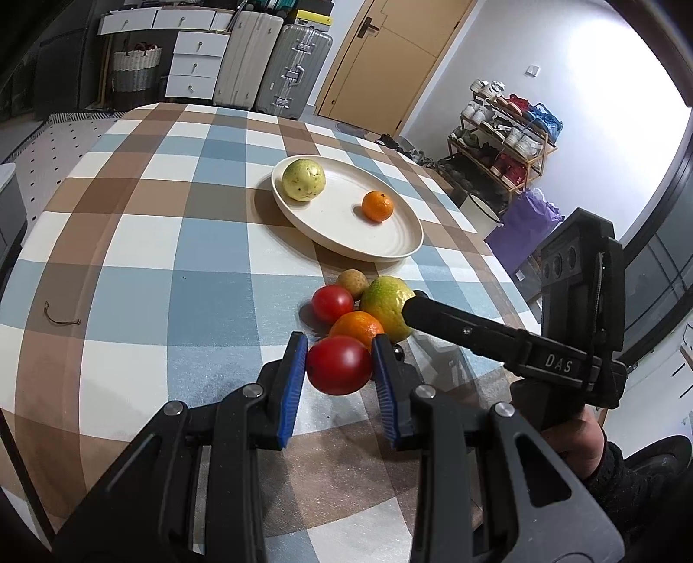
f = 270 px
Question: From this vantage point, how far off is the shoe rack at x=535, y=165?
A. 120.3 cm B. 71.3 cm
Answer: A

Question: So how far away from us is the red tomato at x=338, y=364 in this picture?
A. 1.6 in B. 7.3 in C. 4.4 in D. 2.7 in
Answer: C

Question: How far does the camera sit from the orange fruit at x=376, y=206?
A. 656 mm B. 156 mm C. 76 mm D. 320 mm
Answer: D

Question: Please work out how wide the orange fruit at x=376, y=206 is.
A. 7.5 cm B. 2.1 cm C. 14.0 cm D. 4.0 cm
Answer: D

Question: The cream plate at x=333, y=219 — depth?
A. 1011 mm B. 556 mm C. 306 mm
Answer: C

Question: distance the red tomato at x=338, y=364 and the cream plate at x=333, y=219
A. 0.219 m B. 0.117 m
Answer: A

